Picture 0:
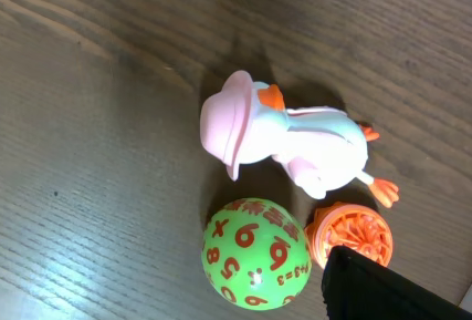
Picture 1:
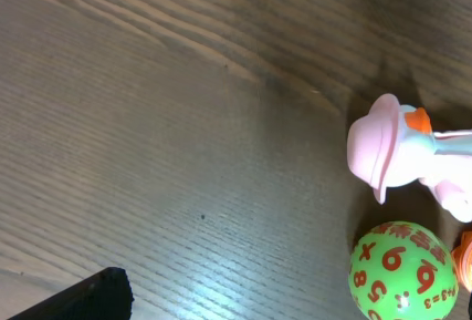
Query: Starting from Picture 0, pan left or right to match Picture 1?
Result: left
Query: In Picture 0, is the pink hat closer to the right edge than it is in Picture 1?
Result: no
